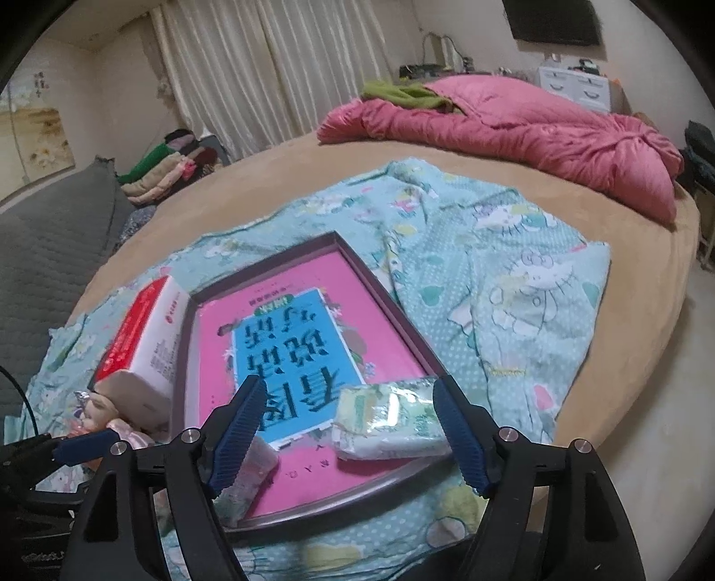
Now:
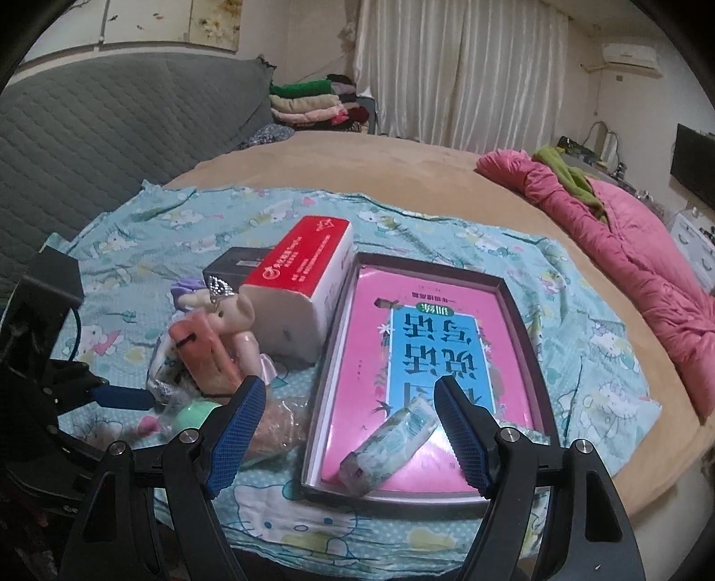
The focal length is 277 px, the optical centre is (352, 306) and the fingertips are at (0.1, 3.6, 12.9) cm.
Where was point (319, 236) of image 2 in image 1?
[143, 306]
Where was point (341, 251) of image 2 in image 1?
[163, 308]
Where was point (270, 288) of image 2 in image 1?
[105, 378]
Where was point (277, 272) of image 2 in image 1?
[111, 360]
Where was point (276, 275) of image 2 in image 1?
[110, 364]
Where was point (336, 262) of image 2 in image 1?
[158, 321]
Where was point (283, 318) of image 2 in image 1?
[134, 395]
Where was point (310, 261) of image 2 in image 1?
[131, 336]
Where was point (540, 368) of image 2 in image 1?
[397, 299]
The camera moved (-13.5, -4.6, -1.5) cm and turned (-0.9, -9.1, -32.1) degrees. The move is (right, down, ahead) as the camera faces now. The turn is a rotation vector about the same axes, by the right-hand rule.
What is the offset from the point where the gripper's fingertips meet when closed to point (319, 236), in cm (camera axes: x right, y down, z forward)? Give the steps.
Same point in image 1: (143, 306)
Lens distortion: too large to triangulate
Depth by eye: about 31.2 cm
Right of the camera = (x - centre x) * depth / focal length = (319 - 352) * 31.2 / 277 = -3.7 cm
Down from the camera = (y - centre y) * depth / focal length = (236 - 306) * 31.2 / 277 = -7.9 cm
From the fingertips = (right, down, depth) - fingertips = (-3.7, -7.9, 31.2) - (0.1, 3.6, 12.9) = (-3.8, -11.5, 18.3) cm
Is that point where the fingertips would close? no
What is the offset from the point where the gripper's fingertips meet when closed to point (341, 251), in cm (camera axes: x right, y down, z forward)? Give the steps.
Same point in image 1: (163, 308)
Lens distortion: too large to triangulate
Depth by eye: about 31.4 cm
Right of the camera = (x - centre x) * depth / focal length = (341 - 352) * 31.4 / 277 = -1.2 cm
Down from the camera = (y - centre y) * depth / focal length = (251 - 306) * 31.4 / 277 = -6.2 cm
From the fingertips = (right, down, depth) - fingertips = (-1.2, -6.2, 31.4) - (0.1, 3.6, 12.9) = (-1.3, -9.8, 18.5) cm
Is that point where the fingertips would close? no
